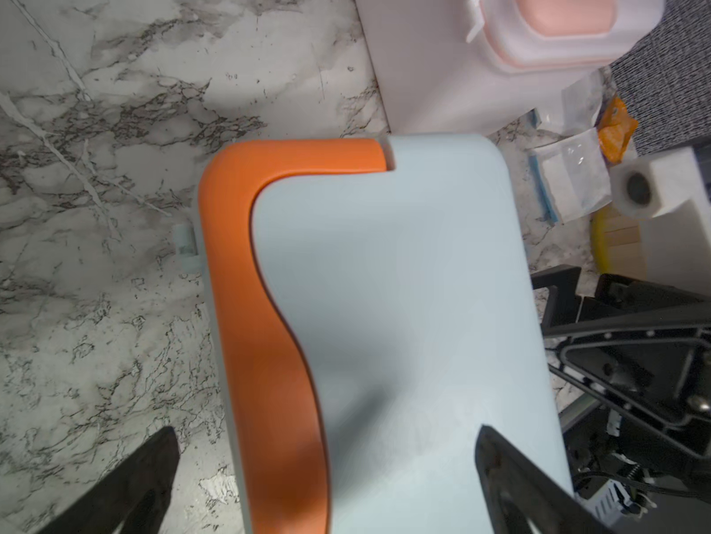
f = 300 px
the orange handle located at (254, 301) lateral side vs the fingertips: Left.
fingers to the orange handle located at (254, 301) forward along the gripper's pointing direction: 0.030 m.
